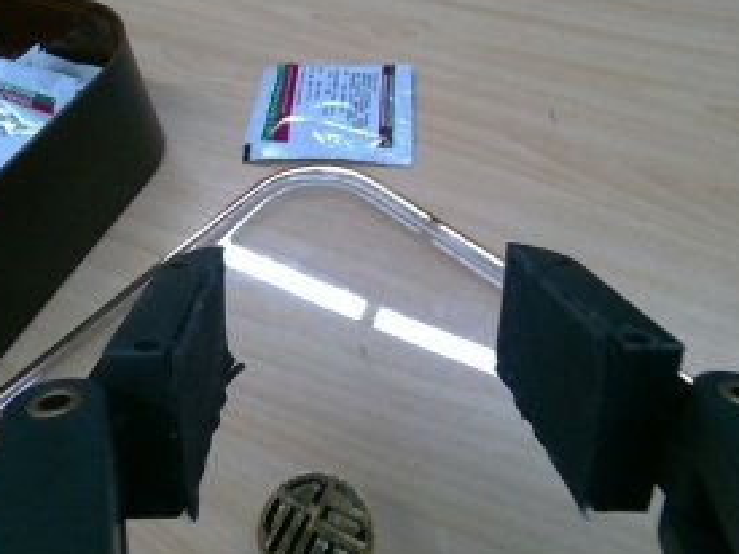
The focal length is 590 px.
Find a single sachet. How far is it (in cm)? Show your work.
Position in the image: (334, 114)
Endpoints: (253, 114), (412, 114)
Span in pixels = 412 - 253 = 159 px
Physical span: about 8.1 cm
Distance from the camera = focal length * physical span / span in pixels = 590 * 8.1 / 159 = 30.1 cm
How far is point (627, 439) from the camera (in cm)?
7.1
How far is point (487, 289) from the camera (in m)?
0.235
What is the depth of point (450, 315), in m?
0.229
